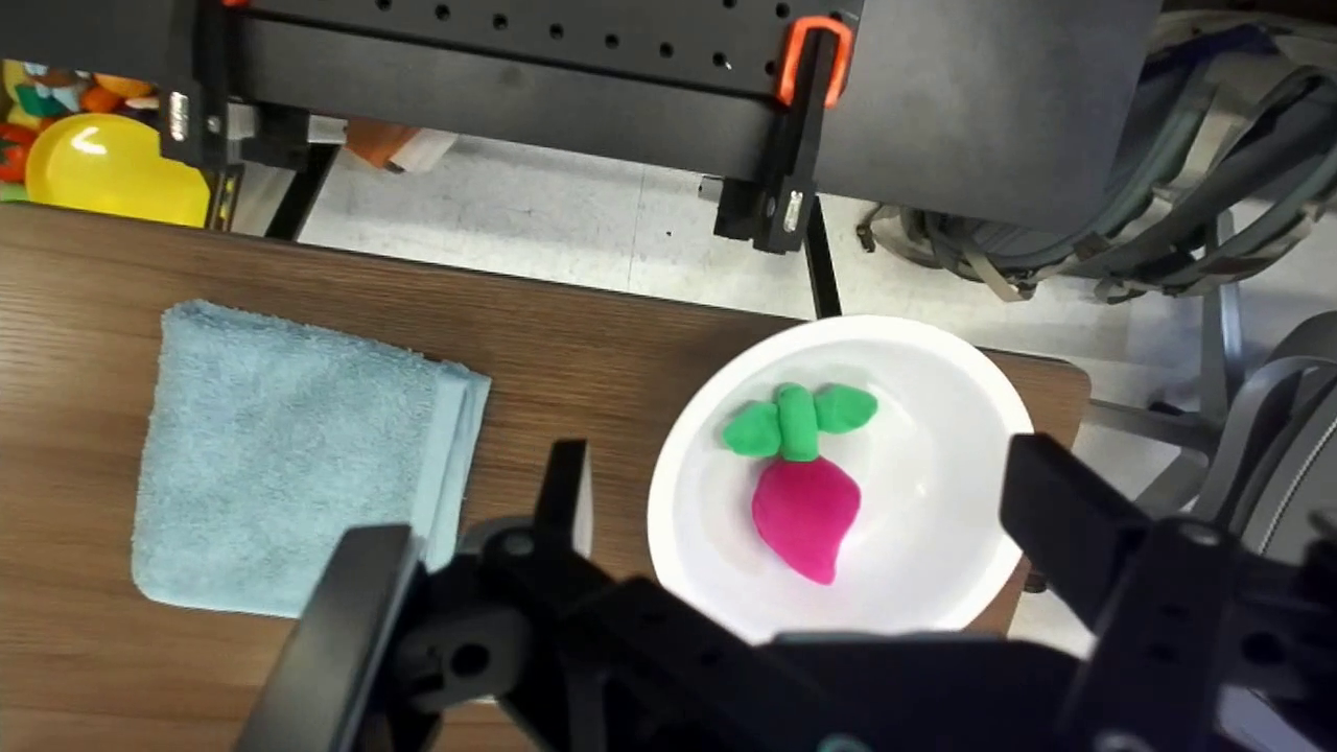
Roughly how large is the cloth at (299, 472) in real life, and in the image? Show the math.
Physical span ≈ 16.7 cm
Opposite edges: (269, 615), (330, 331)
Span in pixels = √((330 − 269)² + (615 − 331)²) = 290 px
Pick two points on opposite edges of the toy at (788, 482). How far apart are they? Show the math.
Physical span ≈ 9.9 cm
Opposite edges: (776, 552), (805, 389)
Span in pixels = √((805 − 776)² + (552 − 389)²) = 166 px
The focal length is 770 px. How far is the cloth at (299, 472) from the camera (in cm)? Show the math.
Depth = focal length × physical span ÷ span in pixels = 770 × 16.7 ÷ 290 = 44.3 cm
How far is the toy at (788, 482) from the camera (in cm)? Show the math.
Depth = focal length × physical span ÷ span in pixels = 770 × 9.9 ÷ 166 = 45.9 cm
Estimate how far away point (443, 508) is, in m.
0.43
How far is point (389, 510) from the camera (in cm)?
43.0
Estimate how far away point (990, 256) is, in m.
0.99
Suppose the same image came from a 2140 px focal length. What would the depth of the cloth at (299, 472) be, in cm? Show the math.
Depth = focal length × physical span ÷ span in pixels = 2140 × 16.7 ÷ 290 = 123.2 cm
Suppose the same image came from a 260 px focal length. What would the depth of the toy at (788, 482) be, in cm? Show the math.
Depth = focal length × physical span ÷ span in pixels = 260 × 9.9 ÷ 166 = 15.5 cm
